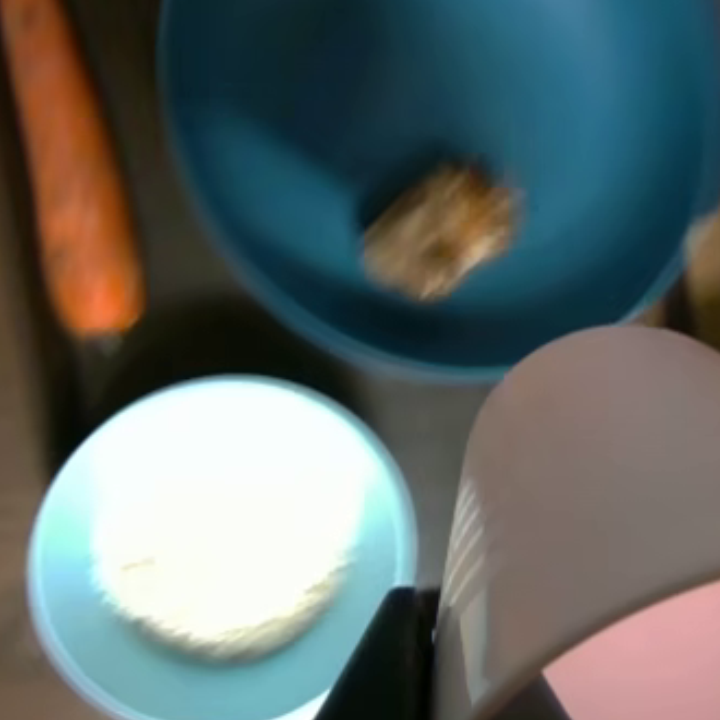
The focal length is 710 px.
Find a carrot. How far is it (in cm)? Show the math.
Location: (92, 269)
Edges: (30, 162), (109, 146)
Size in the image = √((109 - 30)² + (162 - 146)²) = 81 px
Real size ≈ 2.5 cm
Distance from the camera = focal length × real size / size in the image = 710 × 2.5 / 81 = 21.9 cm
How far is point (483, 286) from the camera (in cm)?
28.7
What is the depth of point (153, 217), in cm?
26.0
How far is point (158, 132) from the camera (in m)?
0.26
